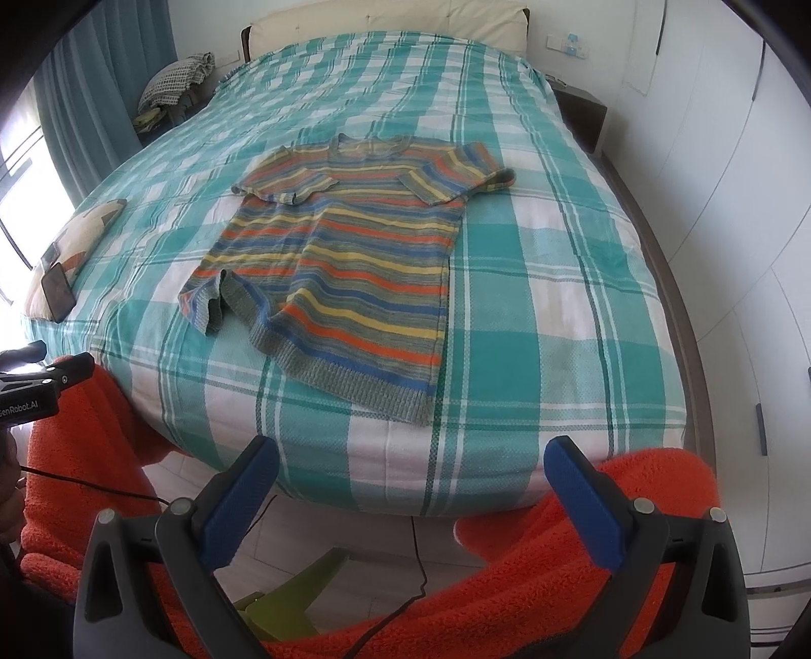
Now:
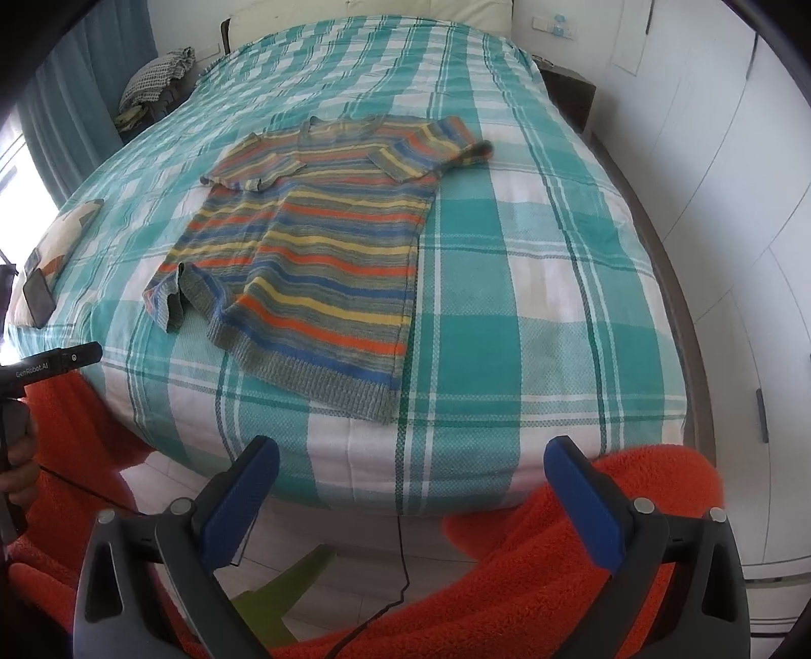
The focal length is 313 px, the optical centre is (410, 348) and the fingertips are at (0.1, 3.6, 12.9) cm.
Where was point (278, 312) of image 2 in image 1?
[321, 322]
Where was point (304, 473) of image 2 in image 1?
[341, 472]
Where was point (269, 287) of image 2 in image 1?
[313, 298]
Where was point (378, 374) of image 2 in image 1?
[417, 381]
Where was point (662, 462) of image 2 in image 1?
[662, 464]
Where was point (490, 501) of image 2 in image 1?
[510, 499]
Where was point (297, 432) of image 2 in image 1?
[338, 433]
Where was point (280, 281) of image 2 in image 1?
[322, 293]
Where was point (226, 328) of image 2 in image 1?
[270, 334]
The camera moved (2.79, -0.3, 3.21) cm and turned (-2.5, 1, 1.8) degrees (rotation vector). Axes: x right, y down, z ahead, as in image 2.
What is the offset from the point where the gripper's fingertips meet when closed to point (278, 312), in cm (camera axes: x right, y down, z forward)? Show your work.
Same point in image 1: (321, 322)
Lens distortion: too large to triangulate
Estimated depth ≈ 28.0 cm
Right of the camera ≈ -12.7 cm
Down from the camera ≈ -3.5 cm
From the fingertips = (right, down, depth) − fingertips = (-12.7, -3.5, 28.0) − (0.1, 3.6, 12.9) = (-12.8, -7.1, 15.1) cm
Is that point where the fingertips would close? no
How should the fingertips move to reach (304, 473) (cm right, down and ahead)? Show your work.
Same point in image 1: (341, 472)
Lens distortion: too large to triangulate
Estimated depth ≈ 26.8 cm
Right of the camera ≈ -10.0 cm
Down from the camera ≈ 11.9 cm
From the fingertips = (right, down, depth) − fingertips = (-10.0, 11.9, 26.8) − (0.1, 3.6, 12.9) = (-10.1, 8.3, 13.9) cm
Is that point where the fingertips would close? no
